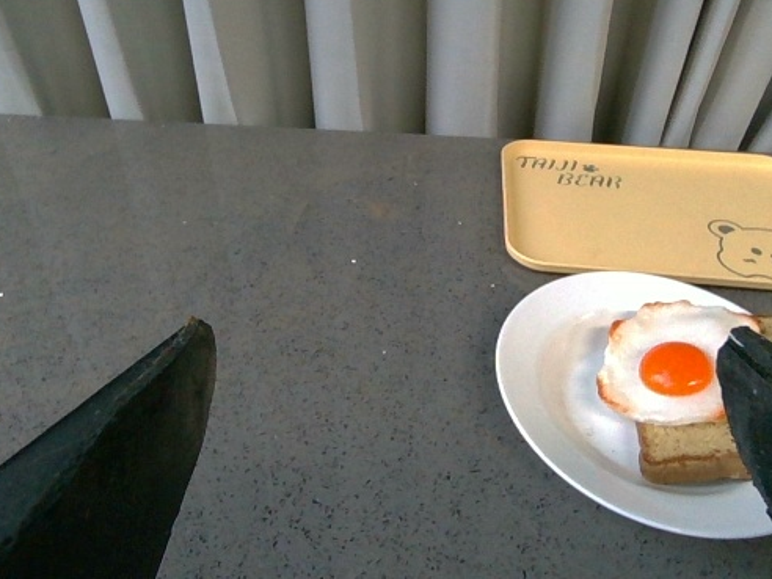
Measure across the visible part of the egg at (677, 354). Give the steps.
True size: about 7.5 cm
Edges: (659, 422), (692, 304)
Size in pixels = sqrt((692 - 659)^2 + (422 - 304)^2) = 123 px
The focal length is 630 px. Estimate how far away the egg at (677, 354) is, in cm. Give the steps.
Depth = focal length * true size / size in pixels = 630 * 7.5 / 123 = 38.4 cm
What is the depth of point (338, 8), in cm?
63.9
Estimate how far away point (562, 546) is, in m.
0.32
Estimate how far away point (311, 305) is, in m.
0.47
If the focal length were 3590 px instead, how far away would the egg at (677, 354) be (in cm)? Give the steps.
Depth = focal length * true size / size in pixels = 3590 * 7.5 / 123 = 218.9 cm
